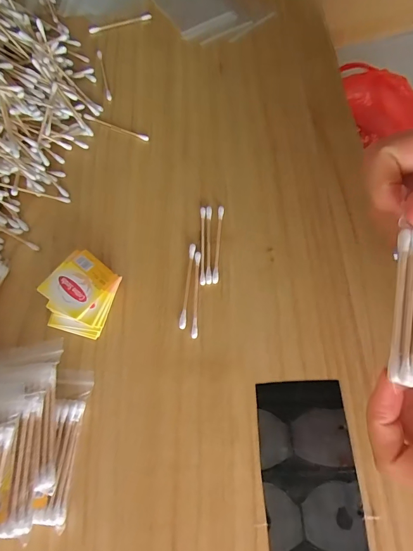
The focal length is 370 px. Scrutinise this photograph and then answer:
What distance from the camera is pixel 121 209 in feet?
1.070

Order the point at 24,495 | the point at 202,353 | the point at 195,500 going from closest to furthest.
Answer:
the point at 24,495 → the point at 195,500 → the point at 202,353

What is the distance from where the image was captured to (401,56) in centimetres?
117.8

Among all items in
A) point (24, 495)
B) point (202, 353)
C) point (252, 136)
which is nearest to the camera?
point (24, 495)

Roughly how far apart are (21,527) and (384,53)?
56.89 inches

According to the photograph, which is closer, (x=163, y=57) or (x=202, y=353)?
(x=202, y=353)

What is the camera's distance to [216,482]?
0.242 metres

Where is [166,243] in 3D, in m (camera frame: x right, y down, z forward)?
(-0.033, -0.027, 0.312)

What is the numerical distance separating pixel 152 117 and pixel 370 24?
50.91 inches

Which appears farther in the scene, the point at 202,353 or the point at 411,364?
the point at 202,353

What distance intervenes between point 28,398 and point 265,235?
0.210 meters

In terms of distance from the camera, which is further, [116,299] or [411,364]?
[116,299]

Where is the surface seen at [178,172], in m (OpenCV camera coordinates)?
(-0.025, -0.095, 0.342)

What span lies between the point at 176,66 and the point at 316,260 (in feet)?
0.848

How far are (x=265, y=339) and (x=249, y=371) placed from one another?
27mm

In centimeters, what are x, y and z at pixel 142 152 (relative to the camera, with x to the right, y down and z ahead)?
(-6.1, -11.7, 35.3)

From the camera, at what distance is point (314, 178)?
34.0 cm

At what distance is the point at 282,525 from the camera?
233mm

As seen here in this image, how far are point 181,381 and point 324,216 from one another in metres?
0.185

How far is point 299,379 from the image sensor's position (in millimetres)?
267

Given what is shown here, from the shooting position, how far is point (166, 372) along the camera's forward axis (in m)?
0.270

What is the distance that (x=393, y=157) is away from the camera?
181 mm

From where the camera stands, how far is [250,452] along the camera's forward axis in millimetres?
249
